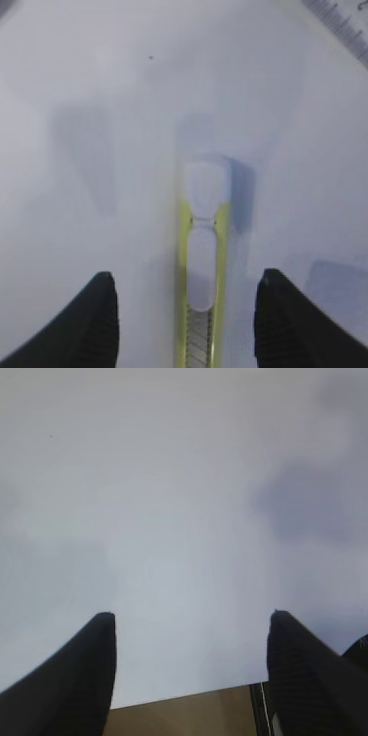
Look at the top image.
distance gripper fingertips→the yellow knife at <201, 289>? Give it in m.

Distance is 0.013 metres.

